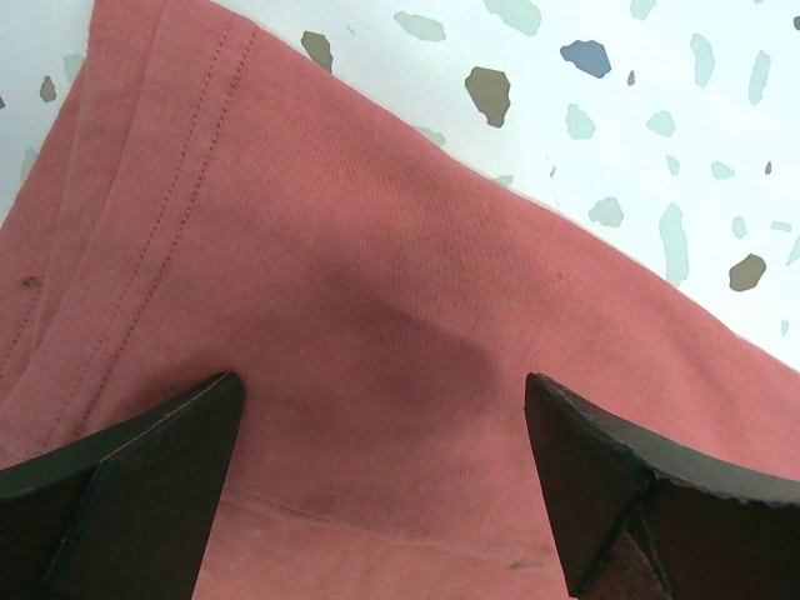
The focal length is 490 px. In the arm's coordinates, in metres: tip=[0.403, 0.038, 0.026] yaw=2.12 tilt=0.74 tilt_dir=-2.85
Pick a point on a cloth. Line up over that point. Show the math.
Cloth: at (223, 213)
Spot straight below the gripper: (374, 373)
Offset right in the picture ≈ -0.044 m
Offset up in the picture ≈ 0.052 m
Picture right, in the arm's axes = (cos(yaw), sin(yaw)) = (cos(2.12), sin(2.12)) = (-0.522, 0.853)
Picture up, in the arm's axes = (-sin(yaw), cos(yaw)) = (-0.853, -0.522)
Move = offset right * picture right + offset up * picture up = -0.044 * (-0.522, 0.853) + 0.052 * (-0.853, -0.522) = (-0.021, -0.065) m
New position = tip + move = (0.403, 0.038) + (-0.021, -0.065) = (0.382, -0.027) m
Distance to move = sqrt((-0.021)^2 + (-0.065)^2) = 0.068 m
Already lined up (within 0.02 m)? 0.068 >= 0.02, so no
